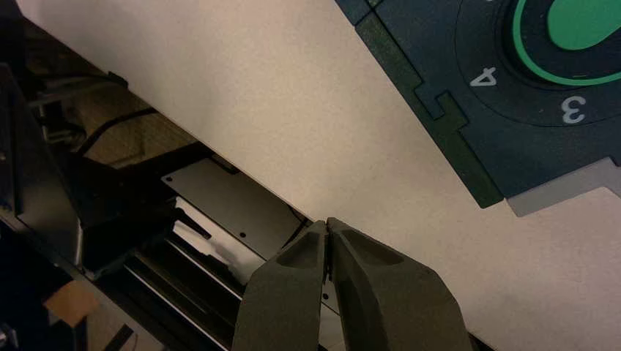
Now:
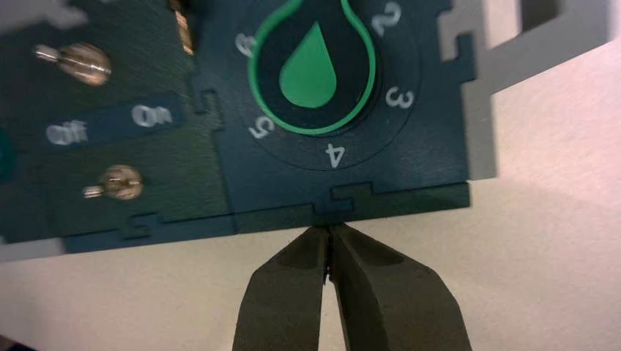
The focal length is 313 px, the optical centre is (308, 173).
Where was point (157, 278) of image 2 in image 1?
[363, 78]
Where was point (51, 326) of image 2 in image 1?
[221, 120]
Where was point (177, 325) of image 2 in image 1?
[367, 141]
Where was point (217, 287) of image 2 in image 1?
hidden
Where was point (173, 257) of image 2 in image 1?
hidden
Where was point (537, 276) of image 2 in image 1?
out of view
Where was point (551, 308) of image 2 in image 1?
out of view
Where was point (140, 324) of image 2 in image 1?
[322, 133]
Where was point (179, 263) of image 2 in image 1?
hidden
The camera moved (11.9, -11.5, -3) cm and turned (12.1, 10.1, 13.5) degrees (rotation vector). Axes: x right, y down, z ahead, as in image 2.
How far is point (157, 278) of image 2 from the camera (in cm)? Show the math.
Match in image 1: (363, 78)
Lens distortion: small
Without the rotation = (363, 78) rotated by (-12.1, -10.1, -13.5) degrees = (292, 144)
Disparity in x = 292 - 157 = 135 px
Pixels from centre = 292 - 308 = -16 px
Depth = (focal length × move right - pixels from centre × move ahead) / disparity = (313 × 11.9 - (-16) × (-3)) / 135 = (3724.7 - 48) / 135 = 3676.7 / 135 = 27.2 cm
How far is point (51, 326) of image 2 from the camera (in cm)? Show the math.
Match in image 1: (221, 120)
Lens distortion: small
Without the rotation = (221, 120) rotated by (-12.1, -10.1, -13.5) degrees = (156, 215)
Disparity in y = 215 - 326 = -111 px
Pixels from centre = 215 - 173 = 42 px
Depth = (focal length × move down - pixels from centre × move ahead) / disparity = (313 × (-11.5) - 42 × (-3)) / (-111) = (-3599.5 - (-126)) / (-111) = -3473.5 / (-111) = 31.3 cm
